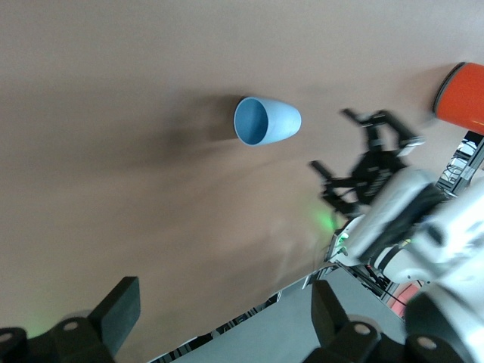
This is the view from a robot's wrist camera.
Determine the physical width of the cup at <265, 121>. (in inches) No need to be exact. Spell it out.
three inches
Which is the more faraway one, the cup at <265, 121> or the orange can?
the orange can
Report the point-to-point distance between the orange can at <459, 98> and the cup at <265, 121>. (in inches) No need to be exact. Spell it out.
twenty-nine inches
